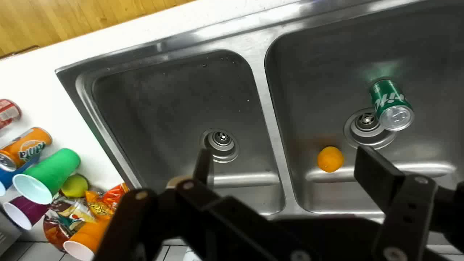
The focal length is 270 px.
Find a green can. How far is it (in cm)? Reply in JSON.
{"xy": [386, 94], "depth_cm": 48.2}
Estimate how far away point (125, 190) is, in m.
0.738
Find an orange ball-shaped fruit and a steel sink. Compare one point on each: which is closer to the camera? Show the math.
Orange ball-shaped fruit: pixel (330, 159), depth ≈ 61.3 cm
Steel sink: pixel (270, 119), depth ≈ 49.7 cm
Compare the depths: 49.7 < 61.3
Closer: steel sink
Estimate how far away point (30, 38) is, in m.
1.699
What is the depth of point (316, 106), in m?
0.579
